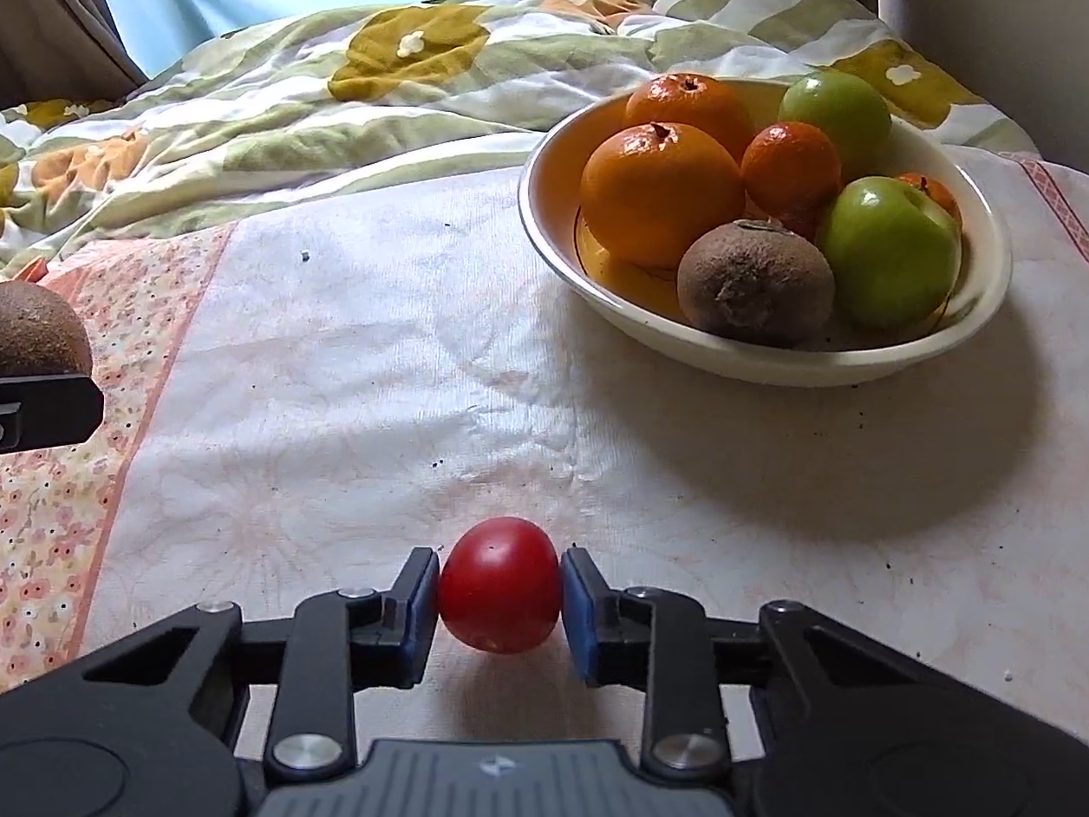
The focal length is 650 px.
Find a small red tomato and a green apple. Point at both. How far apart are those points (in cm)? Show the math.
Small red tomato: pixel (502, 584), depth ≈ 12.9 cm
Green apple: pixel (892, 247), depth ≈ 16.8 cm
Difference across the image ≈ 14.9 cm
Depth difference = 16.8 - 12.9 = 3.9 cm
Straight-line distance = sqrt(difference across the image^2 + depth difference^2) = sqrt(14.9^2 + 3.9^2) = 15.4 cm
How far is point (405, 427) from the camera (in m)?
0.22
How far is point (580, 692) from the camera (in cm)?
15.6
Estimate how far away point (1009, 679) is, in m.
0.13
